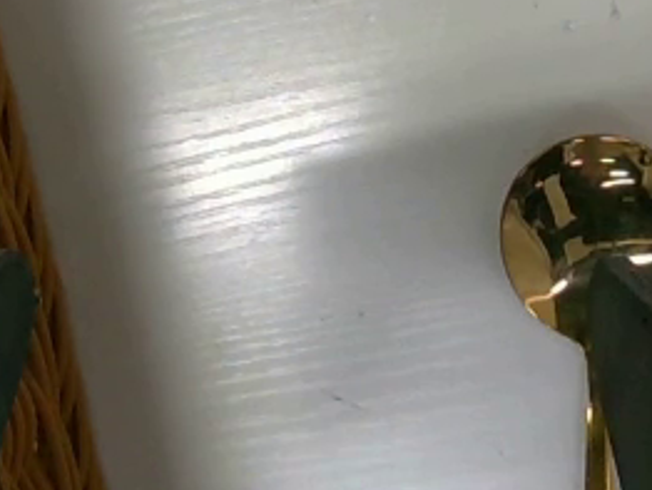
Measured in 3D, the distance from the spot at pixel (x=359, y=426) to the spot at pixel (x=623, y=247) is 8 centimetres.
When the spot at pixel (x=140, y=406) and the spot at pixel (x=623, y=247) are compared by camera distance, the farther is the spot at pixel (x=140, y=406).
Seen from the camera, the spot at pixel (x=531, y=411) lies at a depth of 22 centimetres.
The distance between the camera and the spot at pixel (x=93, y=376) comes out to 24 centimetres.
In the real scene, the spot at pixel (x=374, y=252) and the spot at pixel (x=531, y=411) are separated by 5 centimetres, point to point.
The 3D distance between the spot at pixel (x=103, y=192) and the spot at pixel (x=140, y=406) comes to 5 centimetres.
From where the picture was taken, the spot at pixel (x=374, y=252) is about 22 centimetres away.
